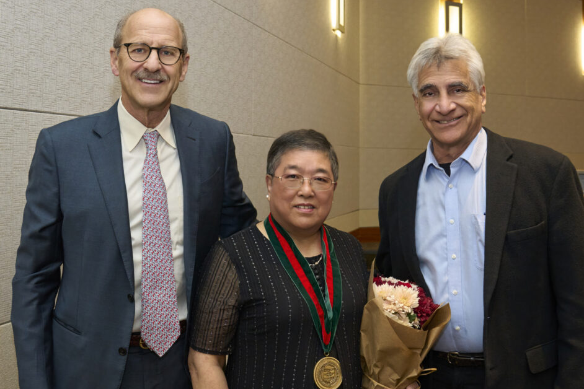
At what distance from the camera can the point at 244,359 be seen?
5.24ft

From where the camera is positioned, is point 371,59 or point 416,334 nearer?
point 416,334

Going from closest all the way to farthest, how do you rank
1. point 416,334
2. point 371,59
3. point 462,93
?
point 416,334 → point 462,93 → point 371,59

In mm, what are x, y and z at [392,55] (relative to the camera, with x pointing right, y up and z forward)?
(1513, 2089, 7692)

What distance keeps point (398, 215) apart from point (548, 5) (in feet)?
27.1

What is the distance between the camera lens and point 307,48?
5469 millimetres

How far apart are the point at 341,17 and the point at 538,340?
5.45 metres

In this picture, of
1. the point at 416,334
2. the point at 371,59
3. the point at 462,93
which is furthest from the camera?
the point at 371,59

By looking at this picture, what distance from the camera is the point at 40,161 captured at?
1.58 meters

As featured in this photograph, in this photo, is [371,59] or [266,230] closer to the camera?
[266,230]

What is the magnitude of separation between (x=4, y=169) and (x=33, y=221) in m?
0.60

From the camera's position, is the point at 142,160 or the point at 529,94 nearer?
the point at 142,160

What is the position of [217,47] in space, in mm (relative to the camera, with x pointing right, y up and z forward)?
(-524, 1033, 3598)

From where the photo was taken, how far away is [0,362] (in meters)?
2.01

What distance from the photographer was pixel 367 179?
7.78 meters

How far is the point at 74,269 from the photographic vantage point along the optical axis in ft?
5.22

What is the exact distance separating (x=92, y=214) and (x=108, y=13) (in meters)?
1.39

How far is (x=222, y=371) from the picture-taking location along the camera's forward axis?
1635 mm

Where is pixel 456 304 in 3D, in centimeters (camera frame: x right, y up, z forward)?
(57, -38, 177)

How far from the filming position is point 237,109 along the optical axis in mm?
3902

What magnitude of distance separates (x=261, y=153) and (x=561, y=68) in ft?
22.2

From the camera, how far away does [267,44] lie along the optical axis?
175 inches

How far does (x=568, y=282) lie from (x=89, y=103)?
7.08ft
